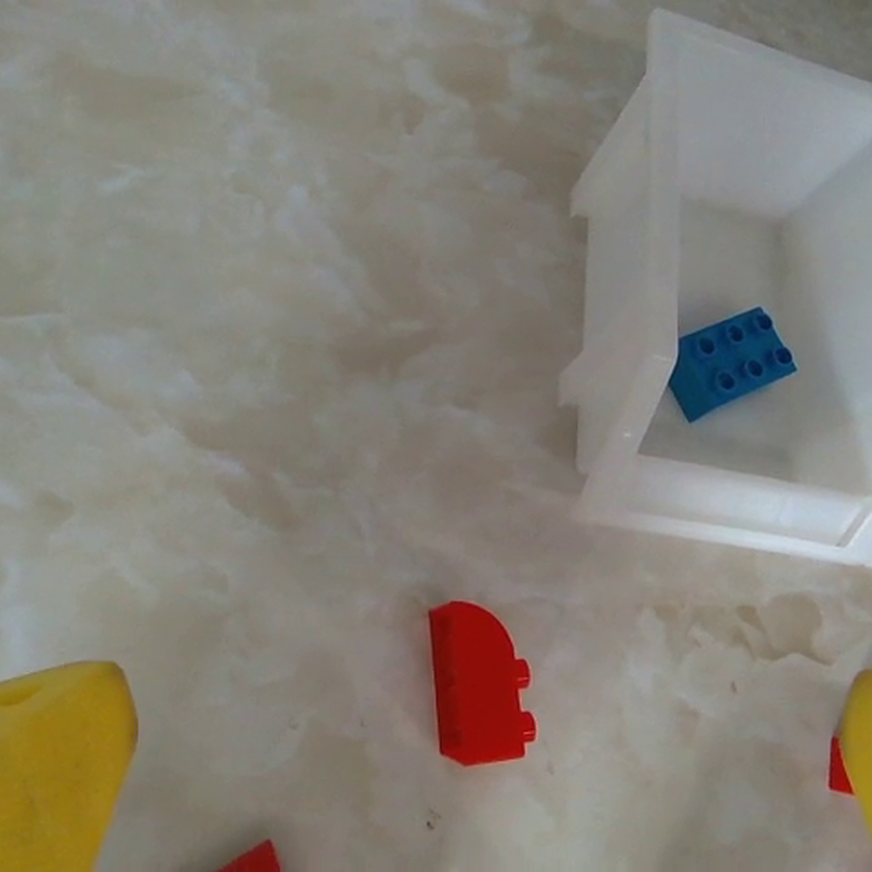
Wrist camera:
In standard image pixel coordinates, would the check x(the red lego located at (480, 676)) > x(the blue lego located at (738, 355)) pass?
no
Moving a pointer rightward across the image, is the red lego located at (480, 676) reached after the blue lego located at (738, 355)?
no
